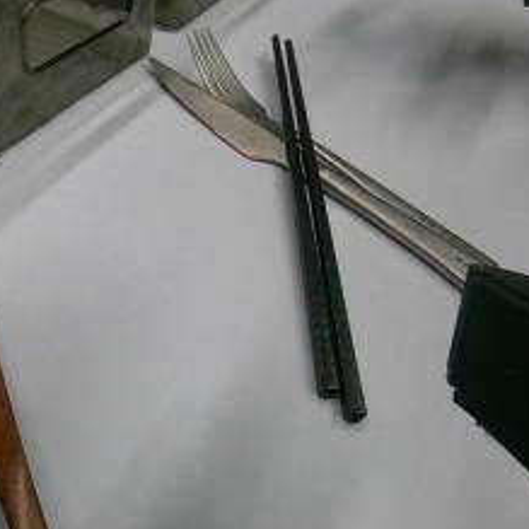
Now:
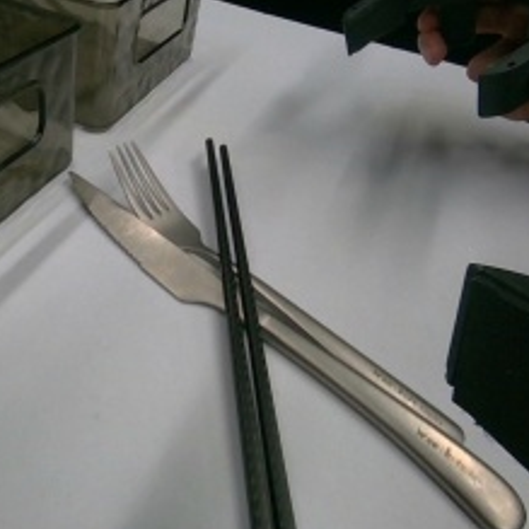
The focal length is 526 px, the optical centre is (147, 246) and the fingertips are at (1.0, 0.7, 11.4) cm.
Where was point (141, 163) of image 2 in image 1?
[215, 49]
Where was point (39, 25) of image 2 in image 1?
out of view
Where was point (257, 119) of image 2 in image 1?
[319, 26]
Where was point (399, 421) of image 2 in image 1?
[440, 250]
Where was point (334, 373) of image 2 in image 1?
[383, 214]
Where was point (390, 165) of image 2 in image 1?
[443, 68]
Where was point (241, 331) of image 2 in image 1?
[303, 183]
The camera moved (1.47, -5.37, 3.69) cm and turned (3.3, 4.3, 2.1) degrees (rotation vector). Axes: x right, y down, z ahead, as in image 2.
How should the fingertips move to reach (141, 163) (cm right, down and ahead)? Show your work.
Same point in image 1: (215, 49)
Lens distortion: small
Corrected for the turn = (215, 49) rotated by (-3.3, -4.3, -2.1) degrees = (168, 82)
Parallax in y = 82 - 163 = -81 px
Pixels from centre = 82 - 246 = -164 px
Depth = (focal length · move down - pixels from centre · move ahead) / parallax = (526 · (-5.37) - (-164) · 3.69) / (-81) = (-2824.62 - (-605.16)) / (-81) = -2219.46 / (-81) = 27.4 cm
Right of the camera = (x - centre x) · depth / focal length = (141 - 147) · 27.4 / 526 = -0.3 cm
Down from the camera = (y - centre y) · depth / focal length = (163 - 246) · 27.4 / 526 = -4.3 cm
From the fingertips = (right, down, depth) - fingertips = (-0.3, -4.3, 27.4) - (1.0, 0.7, 11.4) = (-1.3, -5.0, 16.0) cm
Between the fingers? no
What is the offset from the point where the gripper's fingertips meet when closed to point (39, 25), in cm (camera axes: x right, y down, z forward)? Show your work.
Same point in image 1: out of view, so can't triangulate
Estimated depth ≈ 25.4 cm
Right of the camera = (x - centre x) · depth / focal length = (39 - 147) · 25.4 / 526 = -5.2 cm
Down from the camera = (y - centre y) · depth / focal length = (25 - 246) · 25.4 / 526 = -10.7 cm
From the fingertips = (right, down, depth) - fingertips = (-5.2, -10.7, 25.4) - (1.0, 0.7, 11.4) = (-6.2, -11.4, 14.0) cm
Between the fingers? no
